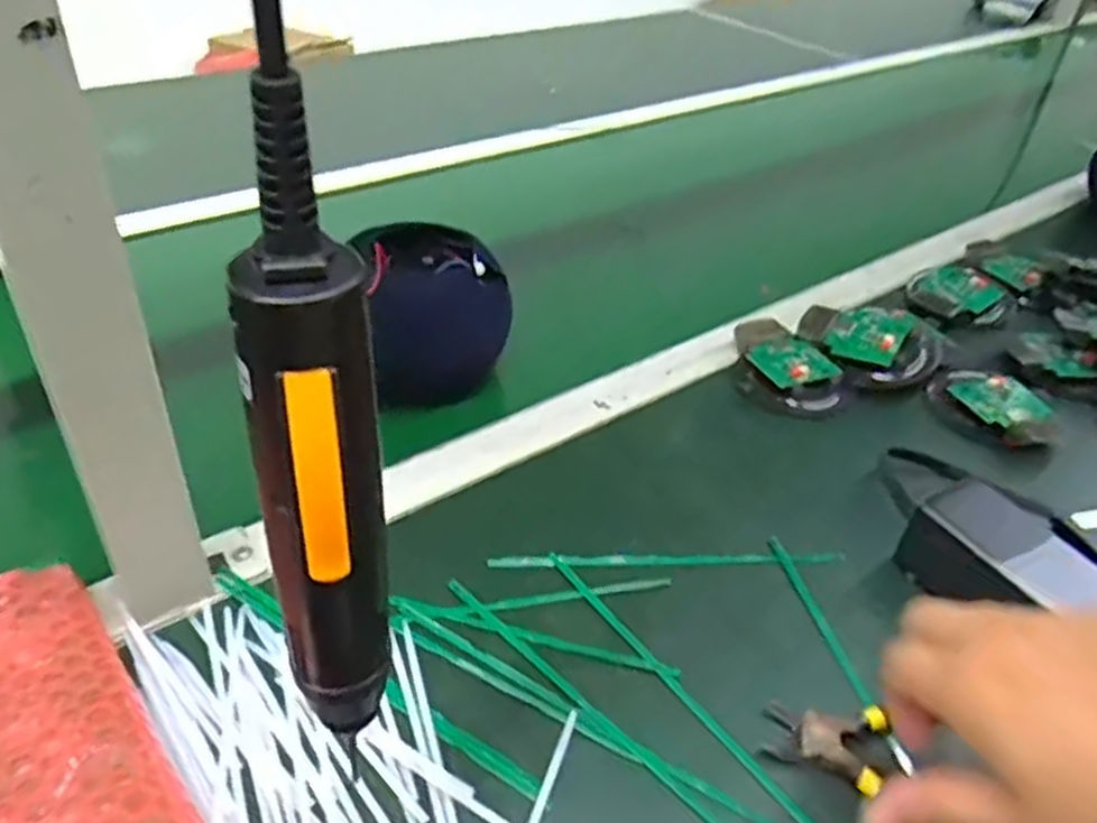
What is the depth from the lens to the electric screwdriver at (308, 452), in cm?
21.9
